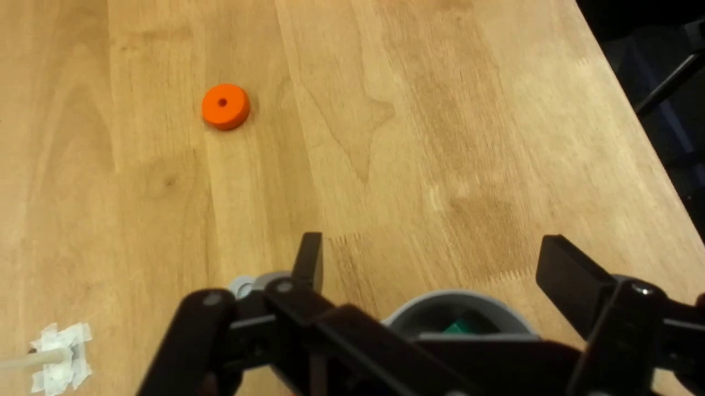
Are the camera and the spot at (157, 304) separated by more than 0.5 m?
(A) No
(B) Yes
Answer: A
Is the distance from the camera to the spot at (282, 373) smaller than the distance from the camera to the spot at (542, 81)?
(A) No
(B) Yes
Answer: B
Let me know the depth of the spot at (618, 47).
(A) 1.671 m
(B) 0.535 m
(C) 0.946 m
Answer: C
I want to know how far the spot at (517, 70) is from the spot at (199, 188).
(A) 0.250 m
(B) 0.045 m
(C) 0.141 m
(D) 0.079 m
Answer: A
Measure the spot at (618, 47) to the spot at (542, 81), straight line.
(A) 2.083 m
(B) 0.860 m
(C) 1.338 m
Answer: B
